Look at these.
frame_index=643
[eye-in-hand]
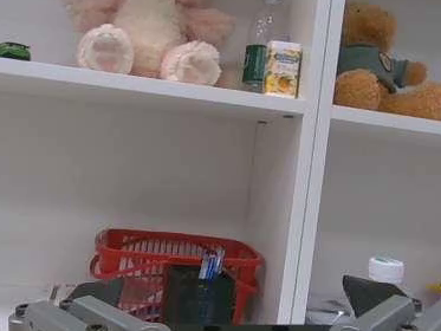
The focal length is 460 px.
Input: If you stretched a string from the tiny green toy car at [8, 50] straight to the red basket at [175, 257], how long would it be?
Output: 0.337 m
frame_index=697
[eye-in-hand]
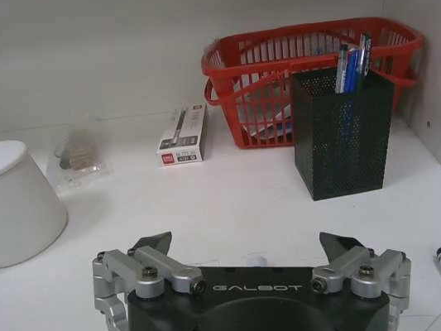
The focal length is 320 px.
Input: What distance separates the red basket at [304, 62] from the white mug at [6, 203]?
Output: 0.315 m
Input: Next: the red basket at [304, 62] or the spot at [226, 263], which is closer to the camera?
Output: the spot at [226, 263]
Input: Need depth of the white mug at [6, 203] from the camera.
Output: 0.296 m
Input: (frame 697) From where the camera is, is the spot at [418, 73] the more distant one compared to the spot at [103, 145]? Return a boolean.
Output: false
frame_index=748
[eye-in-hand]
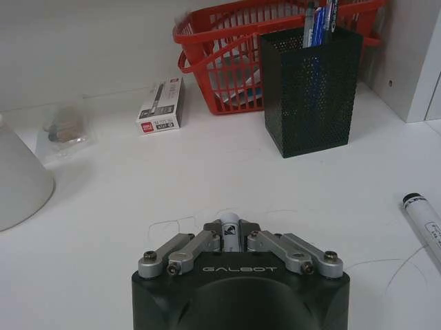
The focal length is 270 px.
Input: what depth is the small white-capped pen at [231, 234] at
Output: 0.192 m
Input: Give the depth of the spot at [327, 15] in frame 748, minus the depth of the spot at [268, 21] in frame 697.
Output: -0.234 m
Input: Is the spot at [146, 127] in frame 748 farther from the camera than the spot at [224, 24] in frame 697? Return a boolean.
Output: false
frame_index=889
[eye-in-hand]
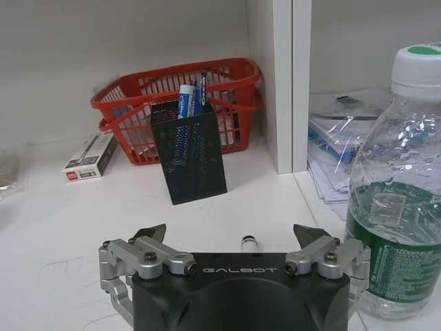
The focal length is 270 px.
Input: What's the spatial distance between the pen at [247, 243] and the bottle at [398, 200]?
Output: 0.141 m
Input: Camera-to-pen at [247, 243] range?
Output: 0.253 m
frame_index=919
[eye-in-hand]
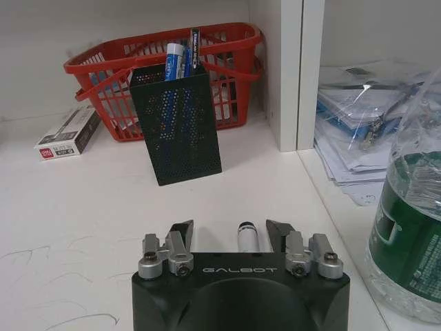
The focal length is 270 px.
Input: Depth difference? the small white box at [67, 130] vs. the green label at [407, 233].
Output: 0.276 m
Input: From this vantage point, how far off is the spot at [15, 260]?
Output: 0.235 m
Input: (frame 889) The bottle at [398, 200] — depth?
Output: 0.142 m
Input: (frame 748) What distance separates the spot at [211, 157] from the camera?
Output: 0.315 m
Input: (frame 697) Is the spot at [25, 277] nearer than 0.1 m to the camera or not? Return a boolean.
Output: false
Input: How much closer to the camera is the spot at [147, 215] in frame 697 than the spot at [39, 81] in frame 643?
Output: 0.227 m
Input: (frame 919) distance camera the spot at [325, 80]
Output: 0.414 m
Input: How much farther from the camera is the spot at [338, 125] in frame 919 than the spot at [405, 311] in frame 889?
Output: 0.126 m
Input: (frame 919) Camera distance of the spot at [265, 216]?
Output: 0.241 m
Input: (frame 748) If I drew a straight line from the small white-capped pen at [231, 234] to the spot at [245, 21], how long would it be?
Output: 0.384 m
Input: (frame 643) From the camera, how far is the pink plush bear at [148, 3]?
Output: 0.676 m
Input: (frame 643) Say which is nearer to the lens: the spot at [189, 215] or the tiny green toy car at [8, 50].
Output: the tiny green toy car at [8, 50]
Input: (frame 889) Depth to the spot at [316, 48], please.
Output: 0.505 m
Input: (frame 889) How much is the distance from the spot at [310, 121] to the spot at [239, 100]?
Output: 0.105 m
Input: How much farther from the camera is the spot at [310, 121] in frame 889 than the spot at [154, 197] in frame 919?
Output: 0.094 m
